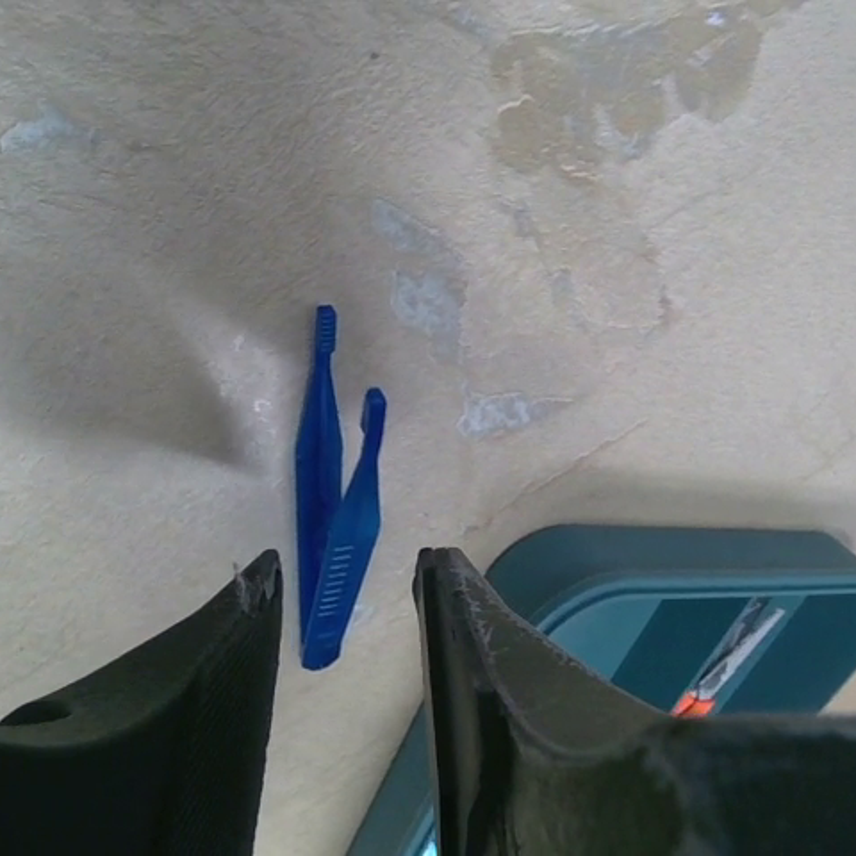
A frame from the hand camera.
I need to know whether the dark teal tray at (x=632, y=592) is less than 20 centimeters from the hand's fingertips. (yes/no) Yes.
